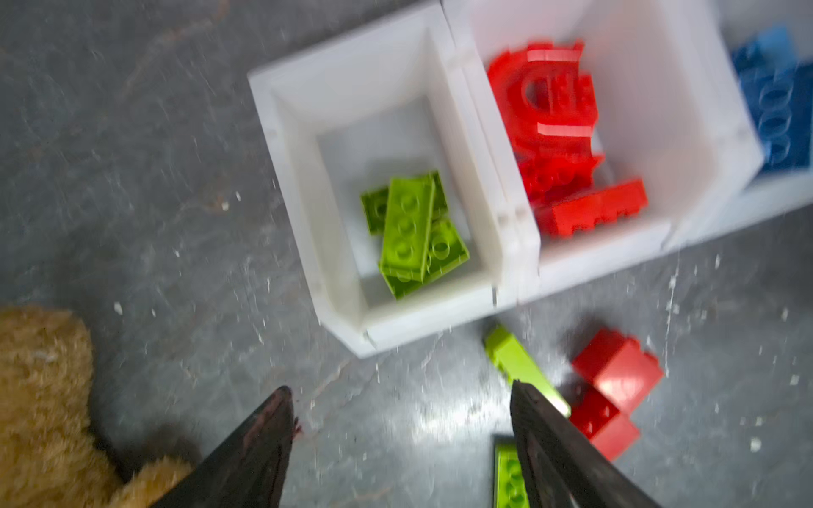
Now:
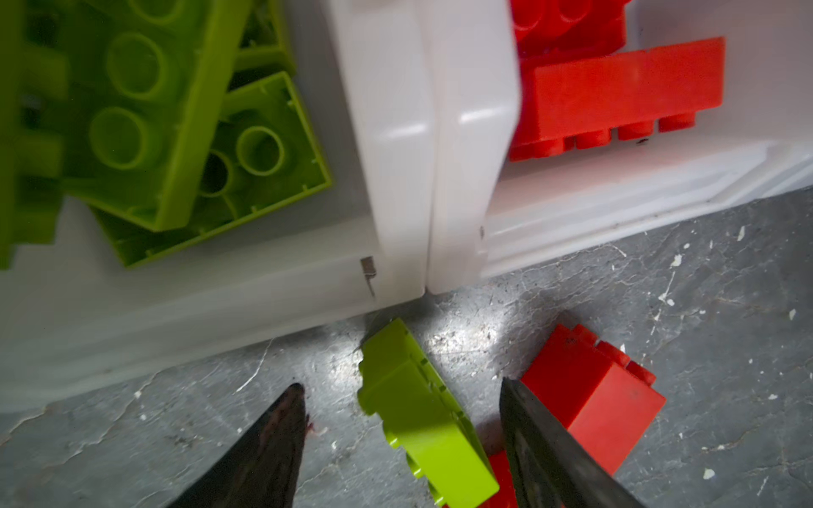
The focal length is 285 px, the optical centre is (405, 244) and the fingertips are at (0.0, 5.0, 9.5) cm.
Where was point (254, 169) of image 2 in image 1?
[439, 256]
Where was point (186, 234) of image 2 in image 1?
[414, 285]
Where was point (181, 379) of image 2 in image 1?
[396, 359]
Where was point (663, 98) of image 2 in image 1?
[616, 205]
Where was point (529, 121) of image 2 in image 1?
[552, 226]
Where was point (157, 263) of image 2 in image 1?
[404, 298]
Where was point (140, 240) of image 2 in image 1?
[401, 288]
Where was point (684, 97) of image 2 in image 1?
[626, 203]
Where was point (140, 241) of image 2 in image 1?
[401, 288]
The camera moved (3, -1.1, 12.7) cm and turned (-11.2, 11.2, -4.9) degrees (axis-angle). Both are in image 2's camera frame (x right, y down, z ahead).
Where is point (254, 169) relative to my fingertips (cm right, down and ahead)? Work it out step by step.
Same point in image 1: (439, 256)
Lens distortion: small
Without the rotation = (439, 256) rotated by (11.2, -11.2, 4.9) degrees = (384, 200)
Shift in x = 384 − 254 = 130 px
Pixels from centre = 384 − 405 = -21 px
Depth = (focal length × move right − pixels from centre × move ahead) / shift = (285 × 3 − (-21) × 12.7) / 130 = (855 − (-266.7)) / 130 = 1121.7 / 130 = 8.6 cm
Right of the camera ≈ -4.6 cm
Down from the camera ≈ -2.1 cm
From the fingertips = (right, down, depth) − fingertips = (-4.6, -2.1, 8.6) − (0.0, 5.0, 9.5) = (-4.6, -7.1, -0.9) cm
If I closed now, would that point be between the fingertips? no
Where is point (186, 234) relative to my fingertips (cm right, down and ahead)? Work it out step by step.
Same point in image 1: (414, 285)
Lens distortion: small
Without the rotation = (414, 285) rotated by (11.2, -11.2, 4.9) degrees = (357, 227)
Shift in x = 357 − 186 = 171 px
Pixels from centre = 357 − 405 = -48 px
Depth = (focal length × move right − pixels from centre × move ahead) / shift = (285 × 3 − (-48) × 12.7) / 171 = (855 − (-609.6)) / 171 = 1464.6 / 171 = 8.6 cm
Right of the camera = (x − centre x) × depth / focal length = (186 − 405) × 8.6 / 285 = -6.6 cm
Down from the camera = (y − centre y) × depth / focal length = (234 − 244) × 8.6 / 285 = -0.3 cm
From the fingertips = (right, down, depth) − fingertips = (-6.6, -0.3, 8.6) − (0.0, 5.0, 9.5) = (-6.6, -5.3, -0.9) cm
If I closed now, would that point be between the fingertips? no
